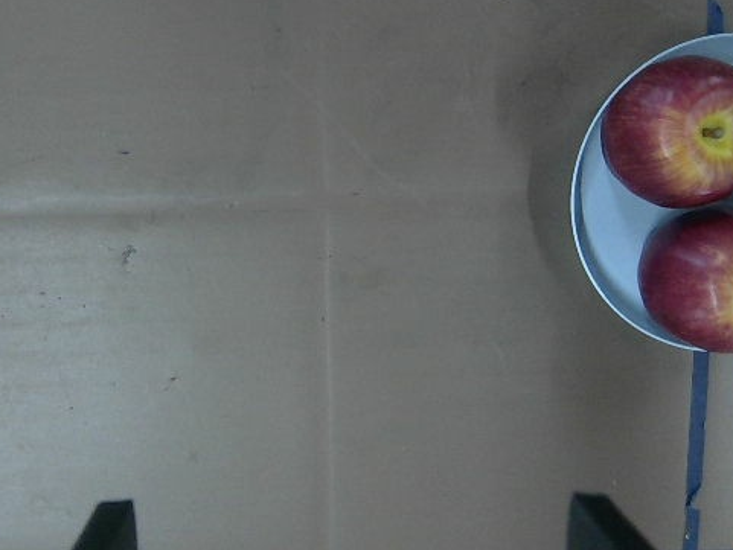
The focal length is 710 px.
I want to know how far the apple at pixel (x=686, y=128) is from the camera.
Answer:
13.7 in
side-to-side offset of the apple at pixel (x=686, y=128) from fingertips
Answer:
Right 7.1 in
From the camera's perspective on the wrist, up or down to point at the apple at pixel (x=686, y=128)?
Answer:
Up
